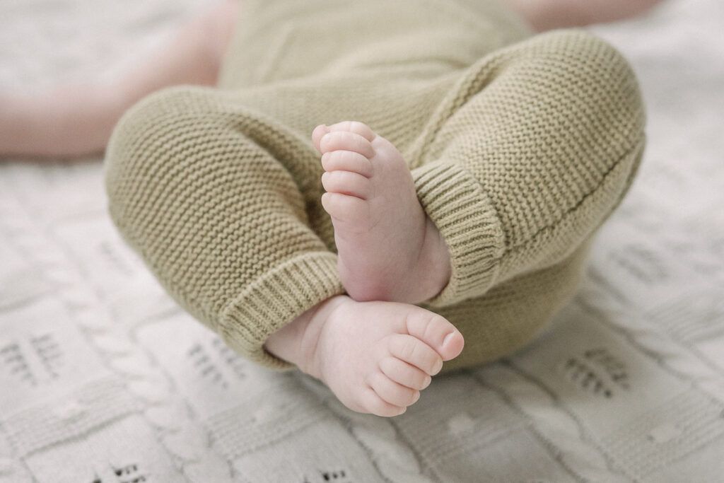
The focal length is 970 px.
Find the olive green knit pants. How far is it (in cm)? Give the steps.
Location: (457, 150)
Endpoints: (114, 216), (638, 154)
Span in the image = √((638 − 114)² + (216 − 154)²) = 528 px
Actual span ≈ 23.0 cm
Distance = focal length × actual span ÷ span in the image = 970 × 23.0 ÷ 528 = 42.3 cm
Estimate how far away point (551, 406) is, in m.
0.449
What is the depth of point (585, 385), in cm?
46.0
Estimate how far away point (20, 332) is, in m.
0.476
